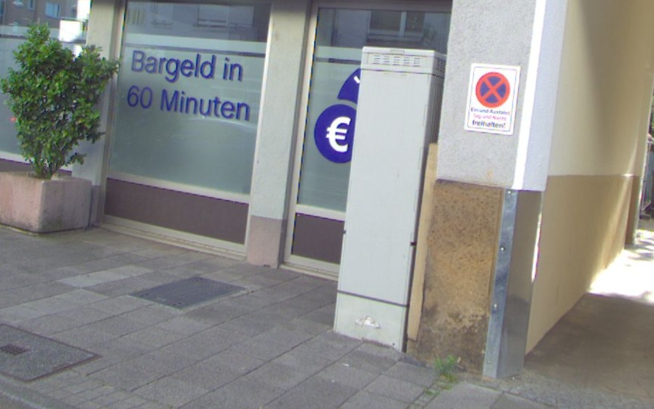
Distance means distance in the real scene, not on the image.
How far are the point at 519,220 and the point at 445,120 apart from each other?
2.82 ft

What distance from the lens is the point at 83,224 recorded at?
7.52 m

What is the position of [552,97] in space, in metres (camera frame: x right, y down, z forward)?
(1.39, -0.64, 4.72)

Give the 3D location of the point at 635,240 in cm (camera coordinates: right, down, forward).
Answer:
(558, 60, 1407)

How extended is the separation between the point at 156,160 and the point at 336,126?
2.37 meters

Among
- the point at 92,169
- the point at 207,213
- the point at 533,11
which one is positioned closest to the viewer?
the point at 533,11

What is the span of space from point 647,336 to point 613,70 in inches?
118

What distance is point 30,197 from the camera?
7068mm

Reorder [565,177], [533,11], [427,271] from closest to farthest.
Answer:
[533,11] < [427,271] < [565,177]

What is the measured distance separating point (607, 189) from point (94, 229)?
579 cm

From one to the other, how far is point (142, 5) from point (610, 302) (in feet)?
18.7

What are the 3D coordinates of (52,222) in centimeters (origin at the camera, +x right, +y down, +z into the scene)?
(-262, 16, 713)

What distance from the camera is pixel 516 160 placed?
15.1 feet

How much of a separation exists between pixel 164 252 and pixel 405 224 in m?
3.01

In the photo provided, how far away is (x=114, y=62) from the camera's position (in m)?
7.76

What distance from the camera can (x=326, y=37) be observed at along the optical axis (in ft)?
23.3

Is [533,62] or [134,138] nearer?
[533,62]

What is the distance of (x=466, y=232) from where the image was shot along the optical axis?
469cm

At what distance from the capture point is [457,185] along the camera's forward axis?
4732 mm

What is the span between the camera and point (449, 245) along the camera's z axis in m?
4.76

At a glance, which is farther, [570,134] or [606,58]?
[606,58]

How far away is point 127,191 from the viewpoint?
7.77 metres

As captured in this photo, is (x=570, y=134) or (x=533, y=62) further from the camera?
(x=570, y=134)
